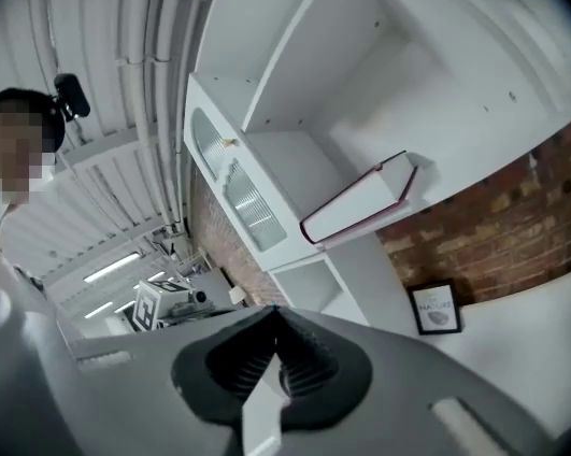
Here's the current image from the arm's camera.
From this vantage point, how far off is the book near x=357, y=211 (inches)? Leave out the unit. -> 8.5
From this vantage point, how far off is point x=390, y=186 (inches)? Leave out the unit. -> 7.0
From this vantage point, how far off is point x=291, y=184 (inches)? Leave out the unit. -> 13.9
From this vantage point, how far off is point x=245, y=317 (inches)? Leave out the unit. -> 3.7
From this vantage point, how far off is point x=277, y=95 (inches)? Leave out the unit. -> 11.3
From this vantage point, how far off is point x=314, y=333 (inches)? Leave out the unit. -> 2.9
